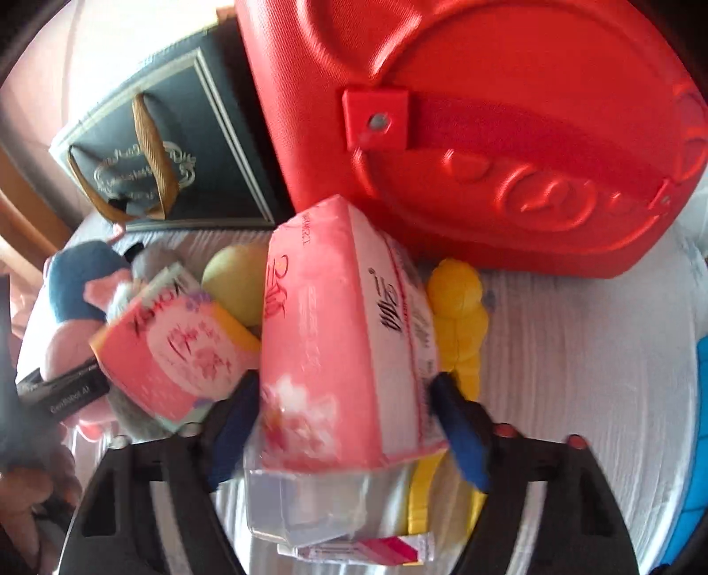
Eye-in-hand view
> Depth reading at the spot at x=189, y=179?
174 mm.
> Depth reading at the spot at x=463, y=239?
154 mm.
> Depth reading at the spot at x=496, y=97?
72 mm.
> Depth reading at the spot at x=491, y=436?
69 mm.
